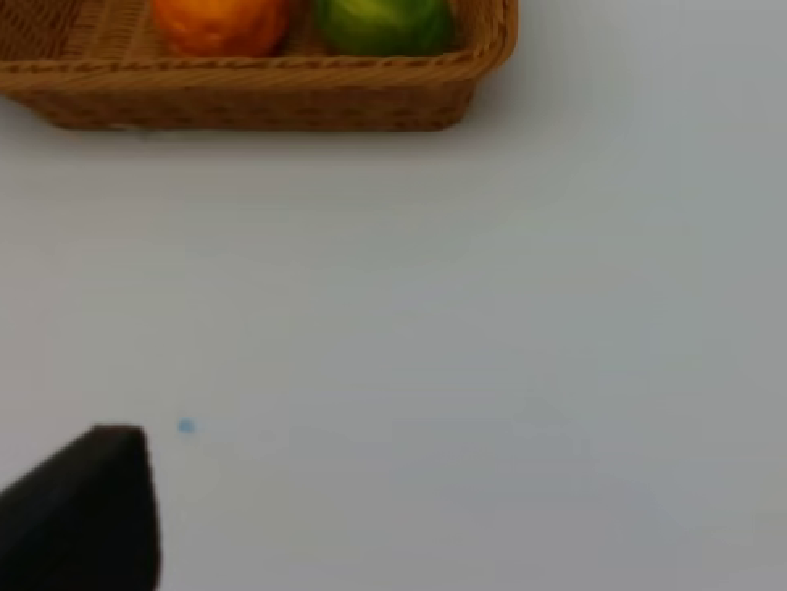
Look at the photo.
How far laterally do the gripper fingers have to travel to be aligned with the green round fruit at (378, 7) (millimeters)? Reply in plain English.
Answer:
In the left-right direction, the green round fruit at (378, 7) is displaced from the claw by 63 millimetres left.
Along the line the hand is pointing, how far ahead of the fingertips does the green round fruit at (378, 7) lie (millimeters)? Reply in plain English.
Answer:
The forward offset of the green round fruit at (378, 7) from the gripper's fingertips along the tool axis is 417 millimetres.
